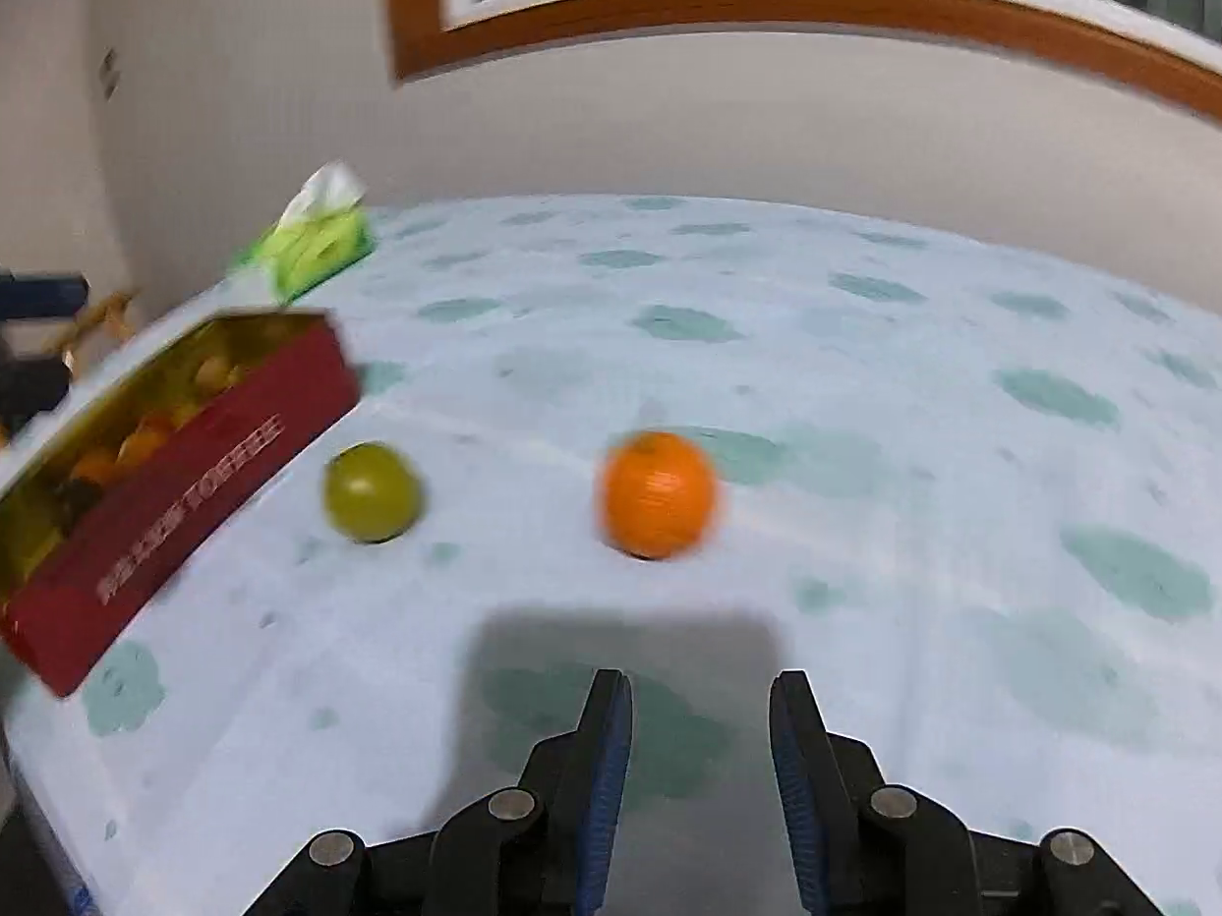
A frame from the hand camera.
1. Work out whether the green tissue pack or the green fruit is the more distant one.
green tissue pack
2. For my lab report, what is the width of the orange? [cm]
3.9
